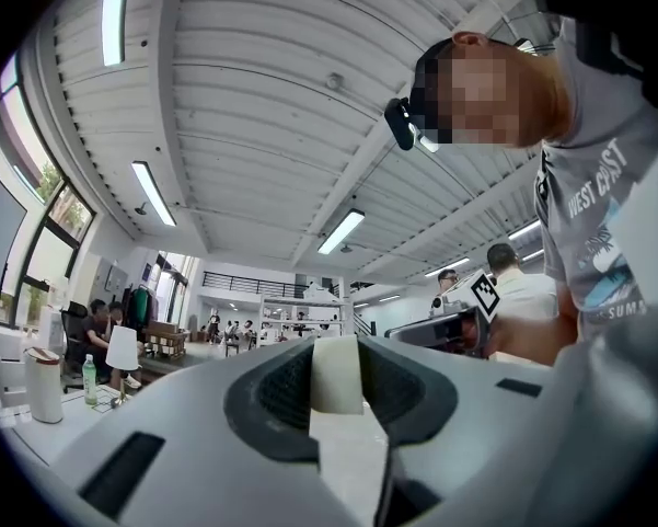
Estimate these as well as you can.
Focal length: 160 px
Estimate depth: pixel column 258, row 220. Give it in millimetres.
Around 2547 mm.
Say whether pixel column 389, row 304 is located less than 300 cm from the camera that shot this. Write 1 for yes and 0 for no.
0
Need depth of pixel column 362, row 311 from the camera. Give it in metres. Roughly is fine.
Around 7.13 m.
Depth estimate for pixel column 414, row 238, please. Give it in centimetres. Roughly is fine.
Around 301 cm.
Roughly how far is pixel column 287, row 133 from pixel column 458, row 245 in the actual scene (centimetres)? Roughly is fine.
Around 411 cm.
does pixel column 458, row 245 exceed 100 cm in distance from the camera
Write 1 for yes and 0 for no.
1
